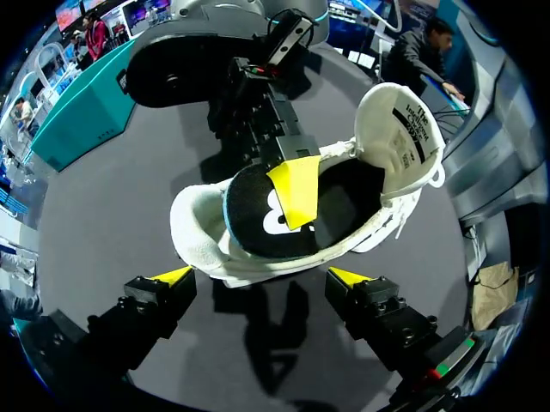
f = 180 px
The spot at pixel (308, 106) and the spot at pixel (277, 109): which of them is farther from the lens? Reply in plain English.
The spot at pixel (308, 106) is more distant.
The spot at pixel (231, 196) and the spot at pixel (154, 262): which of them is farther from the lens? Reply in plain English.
The spot at pixel (154, 262) is more distant.
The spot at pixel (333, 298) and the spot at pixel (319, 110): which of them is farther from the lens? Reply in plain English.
The spot at pixel (319, 110) is more distant.
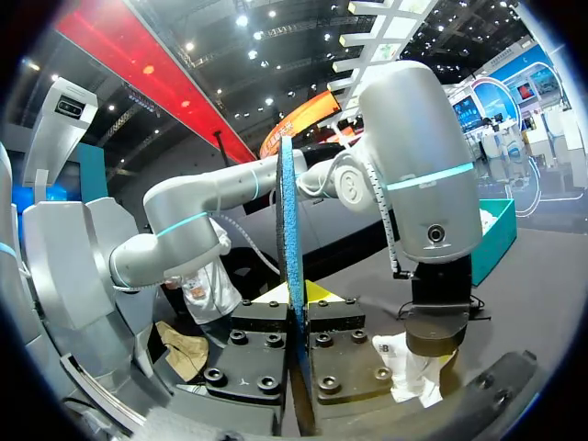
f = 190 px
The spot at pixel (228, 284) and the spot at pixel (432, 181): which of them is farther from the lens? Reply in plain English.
The spot at pixel (228, 284) is more distant.
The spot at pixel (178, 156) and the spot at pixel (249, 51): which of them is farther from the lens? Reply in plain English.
The spot at pixel (178, 156) is more distant.
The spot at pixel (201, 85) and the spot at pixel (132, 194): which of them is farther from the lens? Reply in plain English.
The spot at pixel (132, 194) is more distant.
